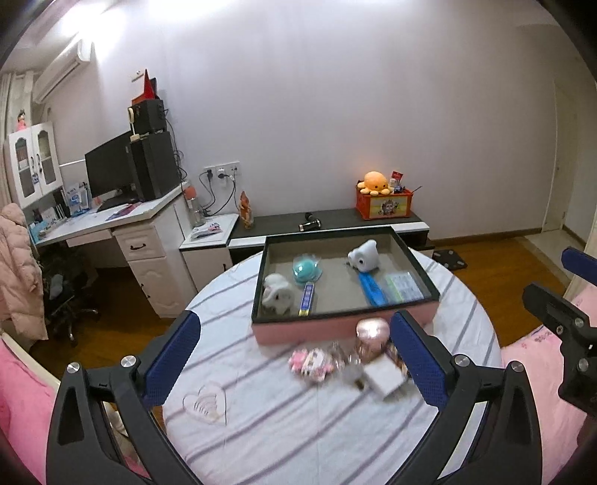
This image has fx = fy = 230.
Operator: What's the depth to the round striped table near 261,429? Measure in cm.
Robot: 20.6 cm
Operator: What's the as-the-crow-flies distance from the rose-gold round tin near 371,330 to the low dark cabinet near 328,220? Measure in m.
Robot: 1.151 m
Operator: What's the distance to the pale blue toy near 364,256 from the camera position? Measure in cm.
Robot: 41.1 cm
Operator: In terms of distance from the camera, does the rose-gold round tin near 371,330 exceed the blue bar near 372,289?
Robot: No
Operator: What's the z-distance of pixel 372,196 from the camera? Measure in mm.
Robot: 1268 mm
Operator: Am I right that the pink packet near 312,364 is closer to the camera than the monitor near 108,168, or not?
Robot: Yes
